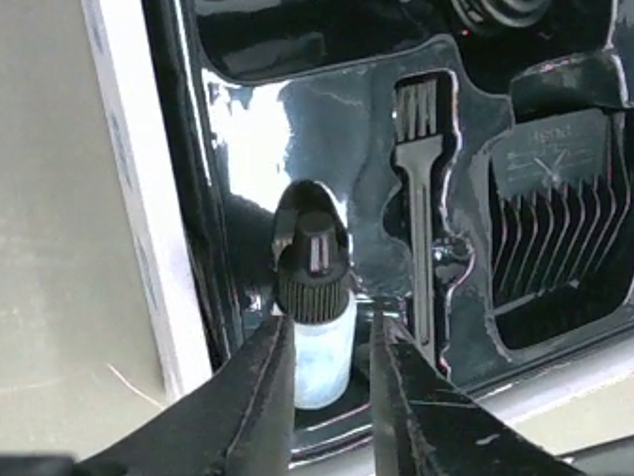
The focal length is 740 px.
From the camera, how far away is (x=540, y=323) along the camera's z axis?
0.672 ft

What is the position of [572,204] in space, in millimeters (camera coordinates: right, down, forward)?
(68, -9, 195)

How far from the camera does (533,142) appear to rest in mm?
187

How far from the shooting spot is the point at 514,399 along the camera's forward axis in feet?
0.657

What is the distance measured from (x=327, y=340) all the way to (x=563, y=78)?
0.089 meters

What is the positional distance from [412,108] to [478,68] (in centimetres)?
2.2

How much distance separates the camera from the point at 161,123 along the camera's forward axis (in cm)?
12.9

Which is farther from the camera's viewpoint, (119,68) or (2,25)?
(2,25)

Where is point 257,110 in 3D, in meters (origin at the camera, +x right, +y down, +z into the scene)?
(-0.011, -0.025, 0.142)

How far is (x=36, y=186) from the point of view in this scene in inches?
7.25

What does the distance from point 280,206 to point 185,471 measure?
0.085m

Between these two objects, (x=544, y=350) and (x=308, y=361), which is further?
(x=544, y=350)

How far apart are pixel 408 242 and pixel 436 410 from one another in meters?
0.082

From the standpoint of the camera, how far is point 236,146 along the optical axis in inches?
5.64

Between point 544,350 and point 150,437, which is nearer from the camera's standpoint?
point 150,437

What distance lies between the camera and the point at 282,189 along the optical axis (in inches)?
5.96

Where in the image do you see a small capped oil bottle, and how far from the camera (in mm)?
(314, 280), 160 mm

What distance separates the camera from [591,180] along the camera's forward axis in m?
0.197
